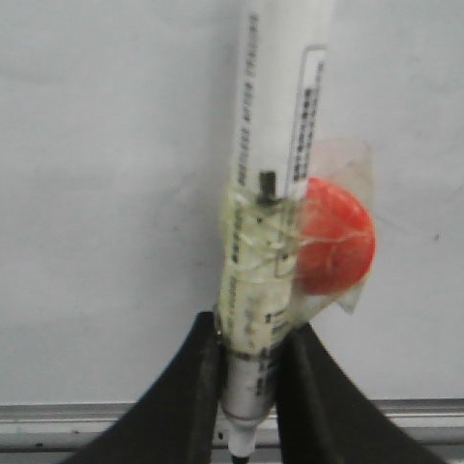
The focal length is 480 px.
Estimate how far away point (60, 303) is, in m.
0.139
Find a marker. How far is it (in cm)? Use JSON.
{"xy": [283, 39], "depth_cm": 7.1}
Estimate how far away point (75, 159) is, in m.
0.113
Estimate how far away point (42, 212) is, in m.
0.121
